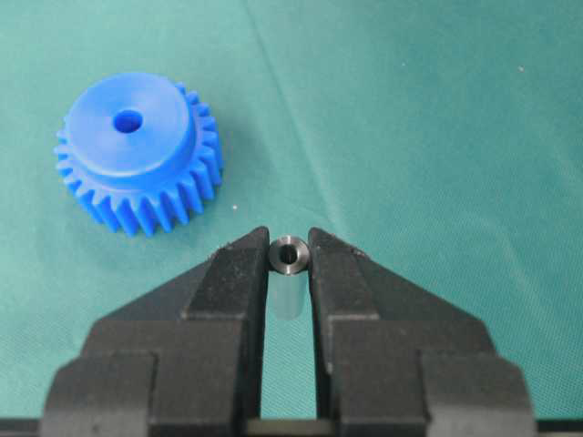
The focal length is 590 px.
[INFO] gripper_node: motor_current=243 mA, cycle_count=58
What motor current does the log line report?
The log line reports a motor current of 243 mA.
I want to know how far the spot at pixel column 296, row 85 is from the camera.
13.4in
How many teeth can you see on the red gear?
The gear is blue, not red.
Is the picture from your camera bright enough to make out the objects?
Yes, the scene is evenly lit and the objects are easy to make out.
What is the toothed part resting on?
It is resting on a green surface.
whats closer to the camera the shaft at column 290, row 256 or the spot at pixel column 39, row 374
The shaft at column 290, row 256
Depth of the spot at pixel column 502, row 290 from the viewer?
11.2in
